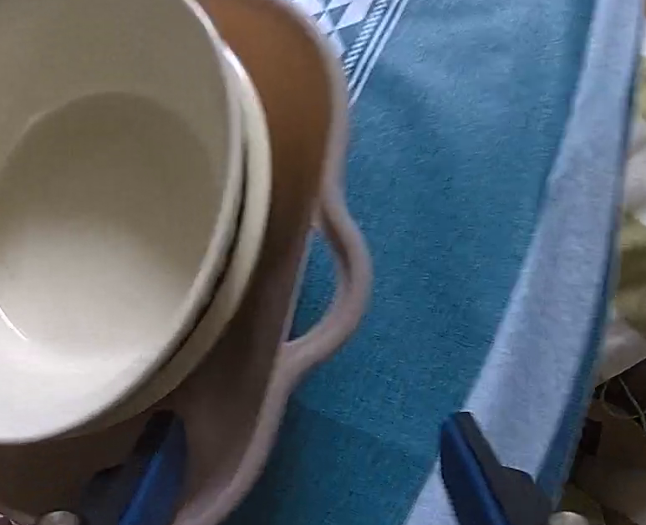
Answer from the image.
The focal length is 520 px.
1. Who is nearer to the camera, point (x=101, y=30) or point (x=521, y=197)? Use a full sentence.
Of point (x=521, y=197) and point (x=101, y=30), the one nearer the lens is point (x=101, y=30).
2. Find the distance between the bowls near (x=41, y=216) and the camera. Tell me briefly.
The bowls near (x=41, y=216) sit 13.8cm from the camera.
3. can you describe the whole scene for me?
cream bowls are stacked inside a brown dish with a loop handle on the left, resting on a teal and light blue cloth with a patterned bit near the top. two dark blue and black gripper fingers poke in from the bottom. there's some blurry clutter past the edge of the cloth on the right.
4. am i right that point (x=45, y=310) is further from camera than point (x=301, y=461)
Write 1 for yes and 0 for no.
0
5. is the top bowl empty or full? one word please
empty
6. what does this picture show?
a couple of stacked cream bowls sitting in a brownish dish with a looped handle, on a blue cloth, with the gripper's fingers at the bottom edge.
